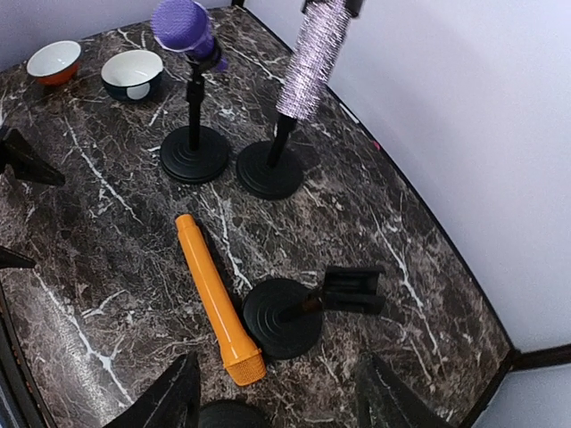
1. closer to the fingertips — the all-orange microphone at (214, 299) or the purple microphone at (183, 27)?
The purple microphone.
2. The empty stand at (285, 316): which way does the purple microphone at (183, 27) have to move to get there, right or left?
Right.
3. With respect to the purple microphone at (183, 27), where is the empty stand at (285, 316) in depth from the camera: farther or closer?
Farther.
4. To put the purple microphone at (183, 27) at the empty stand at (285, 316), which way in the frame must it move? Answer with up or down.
Down.
